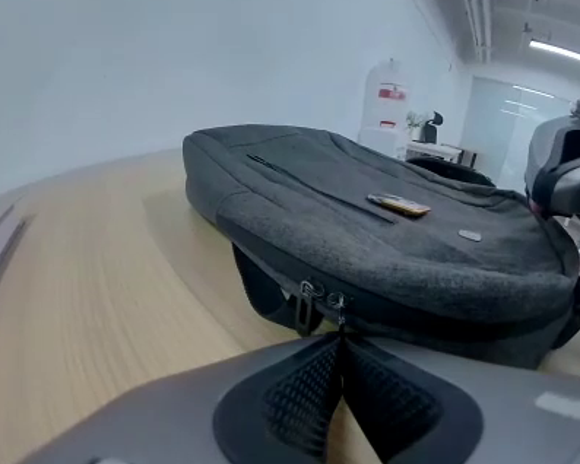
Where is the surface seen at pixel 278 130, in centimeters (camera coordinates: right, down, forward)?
(-2.2, -15.5, 32.7)

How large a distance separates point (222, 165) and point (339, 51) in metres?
1.218

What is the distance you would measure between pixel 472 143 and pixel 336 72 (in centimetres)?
390.8

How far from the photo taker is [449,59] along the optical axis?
2.076 m

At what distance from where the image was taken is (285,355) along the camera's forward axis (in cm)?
8.2

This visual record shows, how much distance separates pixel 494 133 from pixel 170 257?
4.964 metres

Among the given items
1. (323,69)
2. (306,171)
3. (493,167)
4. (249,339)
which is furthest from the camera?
(493,167)

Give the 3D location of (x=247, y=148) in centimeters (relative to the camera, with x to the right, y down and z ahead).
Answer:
(-5.7, -10.9, 28.4)

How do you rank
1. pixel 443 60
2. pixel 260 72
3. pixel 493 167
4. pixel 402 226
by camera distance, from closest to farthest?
1. pixel 402 226
2. pixel 260 72
3. pixel 443 60
4. pixel 493 167

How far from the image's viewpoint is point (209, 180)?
201mm

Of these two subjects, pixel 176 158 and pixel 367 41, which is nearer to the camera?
pixel 176 158

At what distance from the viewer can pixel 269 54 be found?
2.516ft

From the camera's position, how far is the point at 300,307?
0.413ft

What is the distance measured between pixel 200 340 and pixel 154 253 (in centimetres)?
11.4

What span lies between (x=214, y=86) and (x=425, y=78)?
2.302 m

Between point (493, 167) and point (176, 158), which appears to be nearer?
point (176, 158)

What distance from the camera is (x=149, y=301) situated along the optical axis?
5.92 inches

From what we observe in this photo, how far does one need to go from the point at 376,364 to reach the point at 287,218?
0.320 ft

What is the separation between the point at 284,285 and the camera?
0.438 feet

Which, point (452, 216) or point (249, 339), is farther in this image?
point (452, 216)

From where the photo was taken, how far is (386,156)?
35.9 cm

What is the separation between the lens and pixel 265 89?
83.5 centimetres

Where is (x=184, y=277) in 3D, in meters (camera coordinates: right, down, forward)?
(-0.085, 0.036, 0.175)
